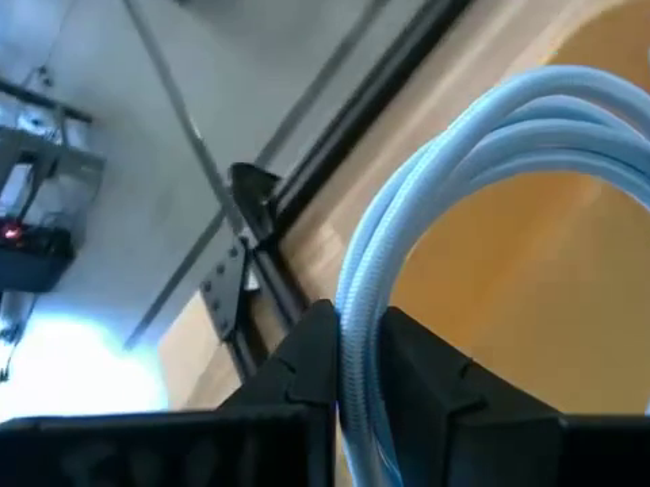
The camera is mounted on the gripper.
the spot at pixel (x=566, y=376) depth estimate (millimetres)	203
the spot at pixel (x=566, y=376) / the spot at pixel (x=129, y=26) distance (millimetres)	3653
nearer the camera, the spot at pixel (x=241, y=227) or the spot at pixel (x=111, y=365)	spot at pixel (x=241, y=227)
